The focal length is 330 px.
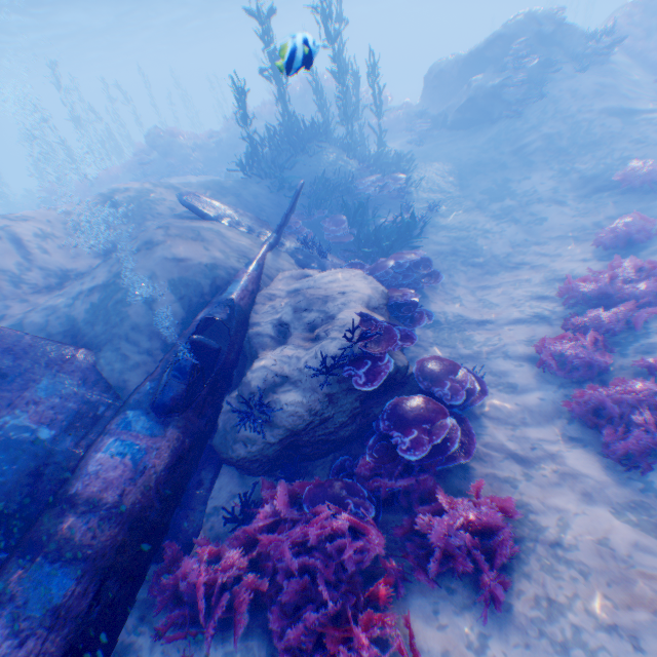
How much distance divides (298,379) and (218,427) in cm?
174

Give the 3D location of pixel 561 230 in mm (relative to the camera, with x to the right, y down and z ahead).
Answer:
(7659, -3229, 10820)

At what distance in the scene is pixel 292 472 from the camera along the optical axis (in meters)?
5.47

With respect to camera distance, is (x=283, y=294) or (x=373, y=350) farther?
(x=283, y=294)

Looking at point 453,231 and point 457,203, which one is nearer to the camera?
point 453,231

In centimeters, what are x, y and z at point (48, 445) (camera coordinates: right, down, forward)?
(-411, 171, 483)

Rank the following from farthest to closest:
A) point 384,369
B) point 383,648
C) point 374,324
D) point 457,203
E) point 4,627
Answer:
point 457,203 → point 374,324 → point 384,369 → point 383,648 → point 4,627

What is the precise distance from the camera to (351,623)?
349 centimetres

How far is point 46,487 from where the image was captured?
14.8ft

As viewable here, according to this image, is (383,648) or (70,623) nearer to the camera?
(70,623)

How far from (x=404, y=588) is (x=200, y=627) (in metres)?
2.52

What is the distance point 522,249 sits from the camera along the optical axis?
426 inches

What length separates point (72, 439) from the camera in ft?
16.4

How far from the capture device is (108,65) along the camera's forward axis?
54312 mm

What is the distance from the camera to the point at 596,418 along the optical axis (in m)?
5.46

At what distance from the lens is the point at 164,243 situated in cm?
688

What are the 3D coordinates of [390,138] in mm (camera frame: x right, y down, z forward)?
(4171, -12789, 22062)

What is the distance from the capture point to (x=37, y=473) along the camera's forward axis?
15.0 ft

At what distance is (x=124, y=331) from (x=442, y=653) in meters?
6.61

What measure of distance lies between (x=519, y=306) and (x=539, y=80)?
12.2 m

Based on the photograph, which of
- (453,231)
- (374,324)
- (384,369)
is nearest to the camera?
(384,369)

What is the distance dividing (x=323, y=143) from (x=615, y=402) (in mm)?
13642

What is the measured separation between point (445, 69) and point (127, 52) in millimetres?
54795
